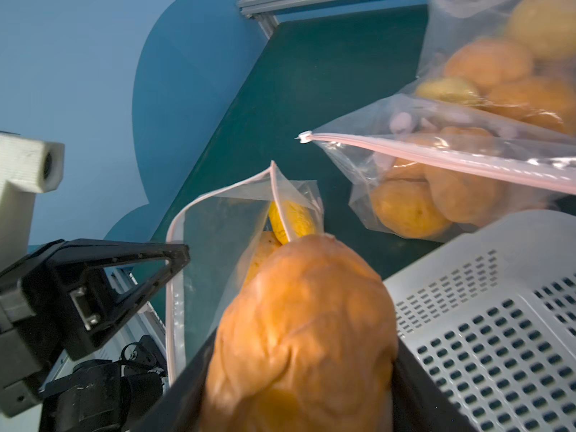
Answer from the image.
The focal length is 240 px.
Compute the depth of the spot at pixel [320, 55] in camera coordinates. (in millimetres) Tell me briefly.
Estimated at 512 mm.

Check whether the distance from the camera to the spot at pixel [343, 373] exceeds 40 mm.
Yes.

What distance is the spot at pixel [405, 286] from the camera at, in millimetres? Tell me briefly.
Approximately 226 mm.

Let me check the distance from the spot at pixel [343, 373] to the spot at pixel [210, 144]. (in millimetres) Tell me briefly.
It comes to 610 mm.

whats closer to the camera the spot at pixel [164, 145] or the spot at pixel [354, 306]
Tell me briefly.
Closer: the spot at pixel [354, 306]

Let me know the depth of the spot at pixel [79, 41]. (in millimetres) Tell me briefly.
It's about 439 mm away.

